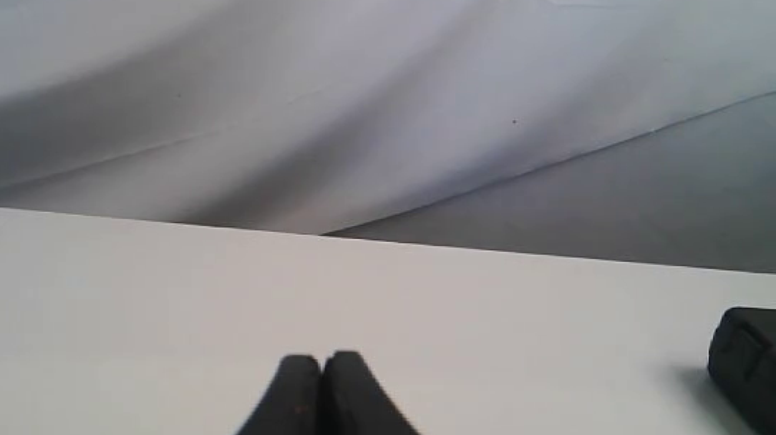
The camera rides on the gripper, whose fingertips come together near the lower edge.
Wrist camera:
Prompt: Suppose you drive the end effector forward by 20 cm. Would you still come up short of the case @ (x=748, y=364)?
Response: Yes.

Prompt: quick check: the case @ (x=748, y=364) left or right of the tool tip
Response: right

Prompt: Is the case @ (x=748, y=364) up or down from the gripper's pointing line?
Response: Down.

